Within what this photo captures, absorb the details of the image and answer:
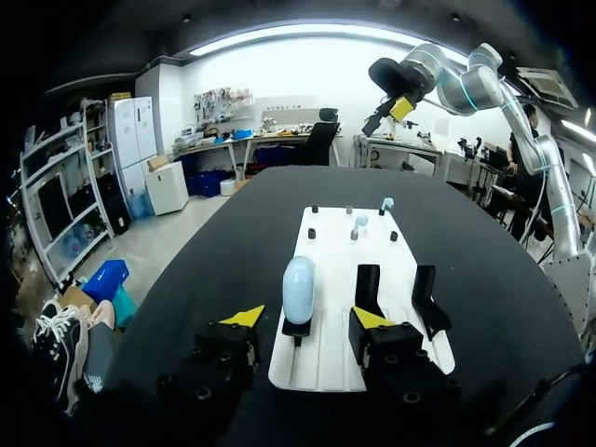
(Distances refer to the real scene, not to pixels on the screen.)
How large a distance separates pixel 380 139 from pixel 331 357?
7.960 feet

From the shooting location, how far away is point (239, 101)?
8.063 ft

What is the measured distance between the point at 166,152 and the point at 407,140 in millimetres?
3757

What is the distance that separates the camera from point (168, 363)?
0.12m

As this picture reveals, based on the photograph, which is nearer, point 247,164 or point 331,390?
point 331,390

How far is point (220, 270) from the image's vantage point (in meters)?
0.23

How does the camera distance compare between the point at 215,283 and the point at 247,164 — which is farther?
the point at 247,164

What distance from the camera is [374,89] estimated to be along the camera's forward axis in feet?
7.35

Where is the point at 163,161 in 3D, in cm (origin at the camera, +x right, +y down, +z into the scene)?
(-202.0, -99.5, 198.0)

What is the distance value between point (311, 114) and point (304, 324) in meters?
3.04

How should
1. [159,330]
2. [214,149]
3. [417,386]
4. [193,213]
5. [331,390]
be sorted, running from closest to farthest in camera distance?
[417,386], [331,390], [159,330], [193,213], [214,149]

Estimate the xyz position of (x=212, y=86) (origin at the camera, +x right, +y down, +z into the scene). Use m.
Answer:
(-1.681, -2.526, 2.310)

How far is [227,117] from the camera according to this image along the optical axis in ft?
8.54

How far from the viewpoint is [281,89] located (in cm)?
237.6

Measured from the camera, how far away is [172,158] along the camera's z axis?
8.249ft

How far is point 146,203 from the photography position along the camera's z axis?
201.7 cm

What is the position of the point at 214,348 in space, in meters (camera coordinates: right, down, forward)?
(-0.039, 0.046, 0.063)

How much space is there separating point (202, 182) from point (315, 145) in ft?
5.63

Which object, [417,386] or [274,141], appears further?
[274,141]

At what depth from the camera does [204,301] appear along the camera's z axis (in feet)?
0.62

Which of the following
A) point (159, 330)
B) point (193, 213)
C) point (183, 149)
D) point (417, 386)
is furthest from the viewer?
point (183, 149)

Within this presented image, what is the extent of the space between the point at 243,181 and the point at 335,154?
1.30 m

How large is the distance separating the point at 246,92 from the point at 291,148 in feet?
5.01
